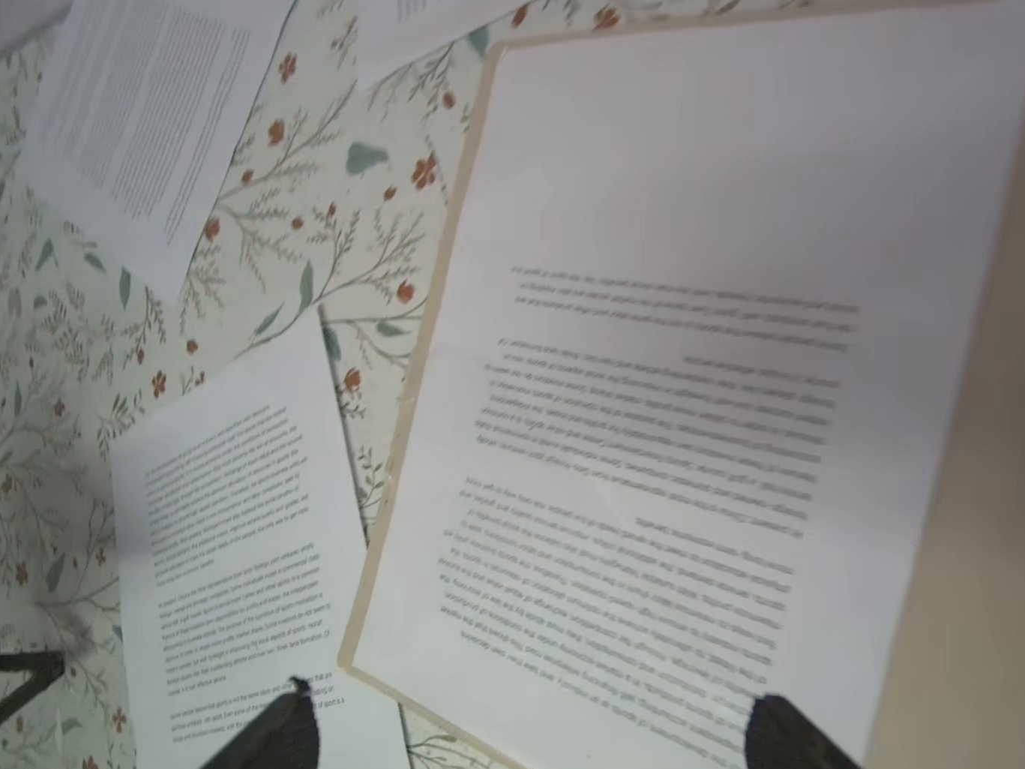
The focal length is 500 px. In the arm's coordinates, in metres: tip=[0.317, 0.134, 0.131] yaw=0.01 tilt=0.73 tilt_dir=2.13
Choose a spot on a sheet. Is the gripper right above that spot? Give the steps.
Sheet: at (235, 511)
Where the gripper would land: (653, 614)
Gap right in the image ≈ -0.247 m
Gap up in the image ≈ 0.039 m
Image right, in the arm's axes = (cos(yaw), sin(yaw)) = (cos(0.01), sin(0.01)) = (1.000, 0.010)
Image up, in the arm's axes = (-sin(yaw), cos(yaw)) = (-0.010, 1.000)
Move = gap right × image right + gap up × image up = -0.247 × (1.000, 0.010) + 0.039 × (-0.010, 1.000) = (-0.247, 0.037) m
New position = tip + move = (0.317, 0.134) + (-0.247, 0.037) = (0.070, 0.171) m
Length of the move = √((-0.247)² + 0.037²) = 0.250 m
Lined up (within 0.02 m)? 0.250 ≥ 0.02, so no
